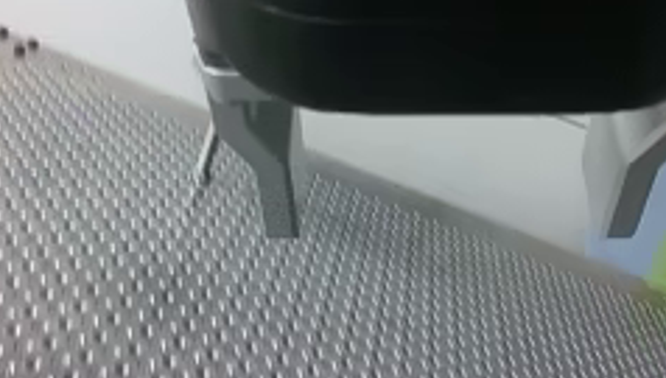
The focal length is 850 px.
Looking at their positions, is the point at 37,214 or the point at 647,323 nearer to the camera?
the point at 37,214

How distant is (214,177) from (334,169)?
153 millimetres

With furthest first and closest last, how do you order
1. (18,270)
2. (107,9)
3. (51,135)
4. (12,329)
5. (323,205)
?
(107,9), (323,205), (51,135), (18,270), (12,329)

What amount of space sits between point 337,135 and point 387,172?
97mm

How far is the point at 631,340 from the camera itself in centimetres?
71.9

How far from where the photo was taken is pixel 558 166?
129.6cm

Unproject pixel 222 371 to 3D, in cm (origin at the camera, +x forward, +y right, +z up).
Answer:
(49.2, -6.3, -10.4)

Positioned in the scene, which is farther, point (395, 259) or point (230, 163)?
point (230, 163)

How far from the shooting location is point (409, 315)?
627 millimetres

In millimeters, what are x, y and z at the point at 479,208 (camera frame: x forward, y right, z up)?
(1329, 232, -31)

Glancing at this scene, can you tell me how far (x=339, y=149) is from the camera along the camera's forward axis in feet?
4.35

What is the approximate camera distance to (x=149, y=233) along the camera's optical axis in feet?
1.98

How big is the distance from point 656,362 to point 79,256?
0.47 meters

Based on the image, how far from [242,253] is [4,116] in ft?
0.75

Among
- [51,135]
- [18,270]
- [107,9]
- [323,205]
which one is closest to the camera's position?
[18,270]

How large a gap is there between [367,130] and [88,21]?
452 millimetres

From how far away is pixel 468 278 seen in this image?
71.9 cm

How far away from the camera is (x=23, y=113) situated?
27.75 inches

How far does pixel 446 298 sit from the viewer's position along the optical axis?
672 millimetres

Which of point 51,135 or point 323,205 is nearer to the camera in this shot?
point 51,135

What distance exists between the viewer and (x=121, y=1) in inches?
50.84

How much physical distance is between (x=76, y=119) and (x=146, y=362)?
31.7cm

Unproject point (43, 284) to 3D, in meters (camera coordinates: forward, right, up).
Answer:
(0.508, -0.168, -0.056)
